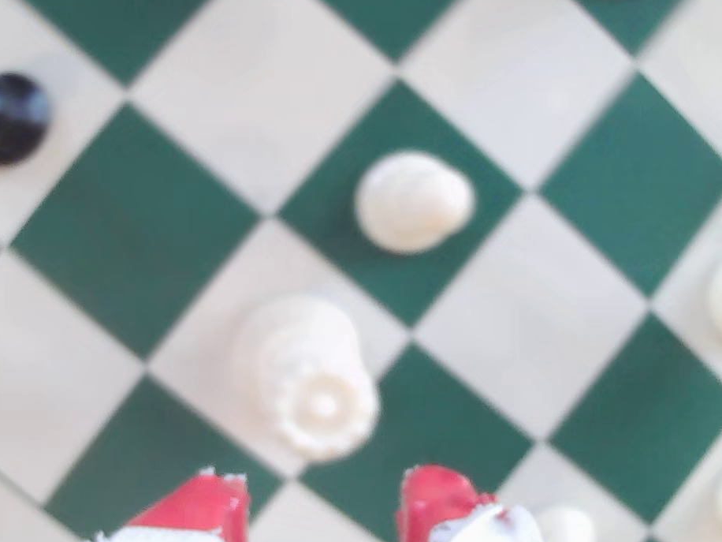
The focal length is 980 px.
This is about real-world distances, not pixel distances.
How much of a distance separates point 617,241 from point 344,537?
0.082 m

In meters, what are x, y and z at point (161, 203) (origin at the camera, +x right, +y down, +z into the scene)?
(-0.037, -0.013, 0.181)

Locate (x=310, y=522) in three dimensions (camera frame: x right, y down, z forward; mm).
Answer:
(-10, 50, 188)

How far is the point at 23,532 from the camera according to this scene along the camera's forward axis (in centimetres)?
17.9

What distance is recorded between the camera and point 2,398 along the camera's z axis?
17.8cm

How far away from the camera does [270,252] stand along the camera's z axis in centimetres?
18.4

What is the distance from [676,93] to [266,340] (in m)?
0.101

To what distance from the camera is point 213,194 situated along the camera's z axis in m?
0.182

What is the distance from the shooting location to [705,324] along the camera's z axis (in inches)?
7.81

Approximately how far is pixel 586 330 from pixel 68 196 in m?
0.106

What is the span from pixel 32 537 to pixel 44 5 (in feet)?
0.346

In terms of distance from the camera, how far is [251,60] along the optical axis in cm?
18.1

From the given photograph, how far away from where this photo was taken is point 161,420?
0.183 meters

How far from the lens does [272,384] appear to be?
165 mm

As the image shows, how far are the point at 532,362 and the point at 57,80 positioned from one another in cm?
10.8

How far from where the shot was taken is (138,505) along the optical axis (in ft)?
0.598

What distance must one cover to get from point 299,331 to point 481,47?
0.067m

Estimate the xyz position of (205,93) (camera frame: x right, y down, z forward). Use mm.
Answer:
(-29, -34, 181)
